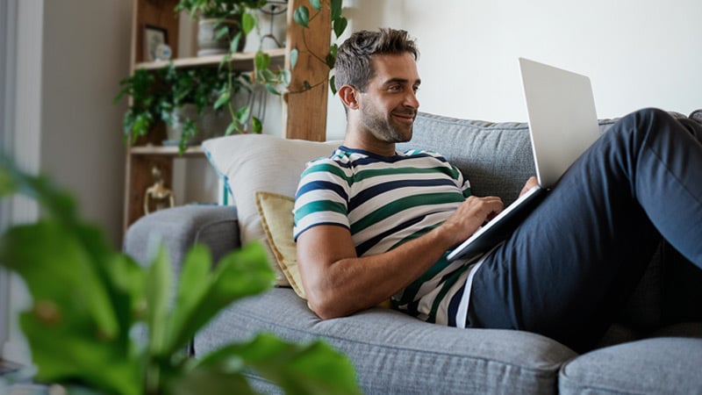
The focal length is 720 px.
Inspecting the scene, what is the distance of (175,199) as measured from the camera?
3164 millimetres

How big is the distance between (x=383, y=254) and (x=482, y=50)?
121cm

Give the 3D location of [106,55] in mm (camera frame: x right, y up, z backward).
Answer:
(-1045, 606, -3061)

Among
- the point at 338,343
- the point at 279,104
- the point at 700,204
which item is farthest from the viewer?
the point at 279,104

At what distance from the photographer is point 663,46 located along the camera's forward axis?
2.01 m

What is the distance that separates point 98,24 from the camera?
302 centimetres

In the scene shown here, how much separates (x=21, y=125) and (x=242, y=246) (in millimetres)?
1622

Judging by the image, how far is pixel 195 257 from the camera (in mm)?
381

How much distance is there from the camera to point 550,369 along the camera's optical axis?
3.42 ft

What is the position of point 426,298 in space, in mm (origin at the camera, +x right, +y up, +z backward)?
(153, -205, -1458)

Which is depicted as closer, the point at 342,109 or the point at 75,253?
the point at 75,253

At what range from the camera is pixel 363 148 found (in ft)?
5.75

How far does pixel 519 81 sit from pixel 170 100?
56.3 inches

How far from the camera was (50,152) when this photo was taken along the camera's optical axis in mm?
2852

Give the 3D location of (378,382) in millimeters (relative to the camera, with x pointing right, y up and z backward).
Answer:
(45, -302, -1171)

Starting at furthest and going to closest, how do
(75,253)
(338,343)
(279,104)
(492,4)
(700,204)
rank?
1. (279,104)
2. (492,4)
3. (338,343)
4. (700,204)
5. (75,253)

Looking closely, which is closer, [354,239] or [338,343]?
[338,343]

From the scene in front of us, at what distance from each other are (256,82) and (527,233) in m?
1.77

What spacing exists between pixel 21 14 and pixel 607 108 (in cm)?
221

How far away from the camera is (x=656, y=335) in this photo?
52.7 inches

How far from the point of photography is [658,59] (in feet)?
6.62

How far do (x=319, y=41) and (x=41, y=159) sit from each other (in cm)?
121

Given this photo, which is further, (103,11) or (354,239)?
(103,11)
